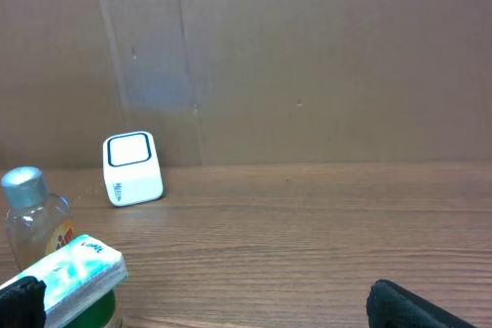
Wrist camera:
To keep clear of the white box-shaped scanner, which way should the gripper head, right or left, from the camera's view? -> Right
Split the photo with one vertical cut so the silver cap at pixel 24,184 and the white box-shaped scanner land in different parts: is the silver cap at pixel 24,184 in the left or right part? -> Left
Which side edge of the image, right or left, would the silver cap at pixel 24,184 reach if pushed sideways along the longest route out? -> Right
